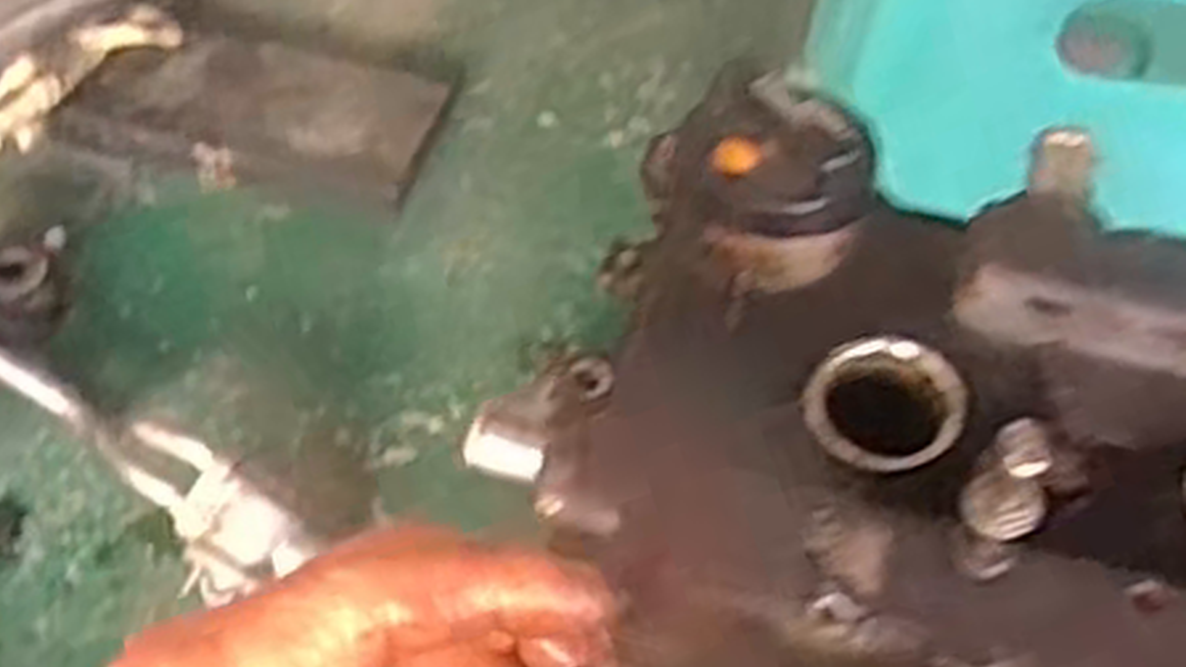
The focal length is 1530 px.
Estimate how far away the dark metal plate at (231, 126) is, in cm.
130.9
